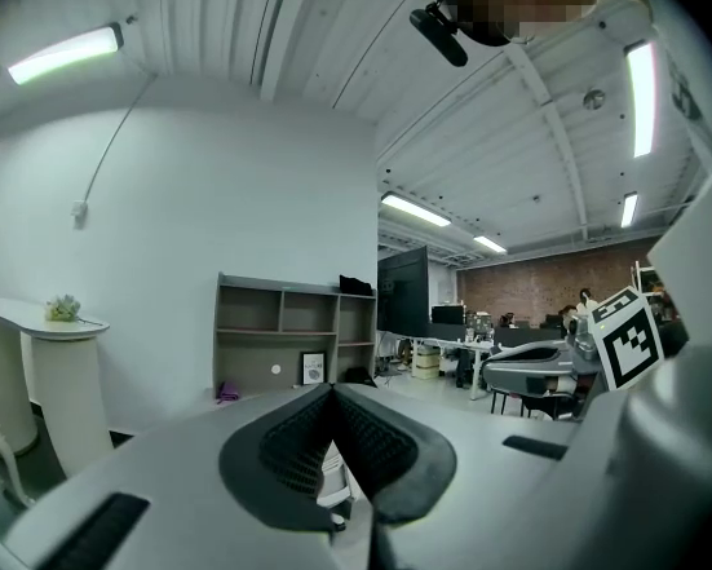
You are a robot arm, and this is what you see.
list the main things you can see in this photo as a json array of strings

["gripper", "grey shelf unit", "framed picture", "purple item", "small plant", "white table", "ceiling lights", "large black screen", "black and white marker", "brick wall"]

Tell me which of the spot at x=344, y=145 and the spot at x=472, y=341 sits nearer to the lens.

the spot at x=344, y=145

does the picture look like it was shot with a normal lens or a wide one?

it looks like a very wide fisheye lens, since the view is curved and dark at the corners.

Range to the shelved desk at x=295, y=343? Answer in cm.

104.3cm

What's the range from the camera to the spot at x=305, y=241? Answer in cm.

112.9cm

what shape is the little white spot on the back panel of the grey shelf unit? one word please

round

